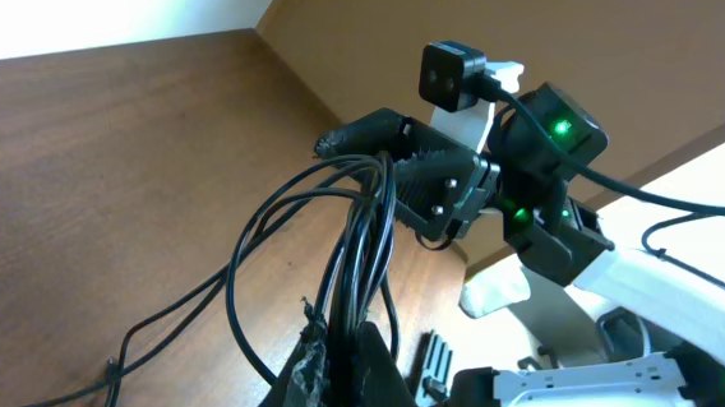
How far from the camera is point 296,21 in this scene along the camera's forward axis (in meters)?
0.993

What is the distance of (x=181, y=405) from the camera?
0.435m

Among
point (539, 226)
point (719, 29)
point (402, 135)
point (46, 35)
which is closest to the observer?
point (402, 135)

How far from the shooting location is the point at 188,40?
2.654 ft

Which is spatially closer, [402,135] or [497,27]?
[402,135]

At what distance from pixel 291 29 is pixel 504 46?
50.2cm

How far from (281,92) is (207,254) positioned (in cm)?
49.4

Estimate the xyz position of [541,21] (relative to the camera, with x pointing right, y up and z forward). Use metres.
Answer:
(0.352, 0.358, 0.814)

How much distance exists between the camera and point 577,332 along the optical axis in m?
2.472

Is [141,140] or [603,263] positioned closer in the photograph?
[603,263]

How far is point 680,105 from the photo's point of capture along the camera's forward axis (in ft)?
2.519

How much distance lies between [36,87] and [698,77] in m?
1.053

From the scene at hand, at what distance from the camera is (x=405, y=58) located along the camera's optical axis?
942 mm

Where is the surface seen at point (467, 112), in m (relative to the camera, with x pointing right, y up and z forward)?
(0.078, 0.068, 0.311)

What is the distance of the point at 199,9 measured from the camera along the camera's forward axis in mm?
781

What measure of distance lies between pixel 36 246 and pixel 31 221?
3.1 cm

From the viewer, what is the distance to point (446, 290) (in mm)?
919
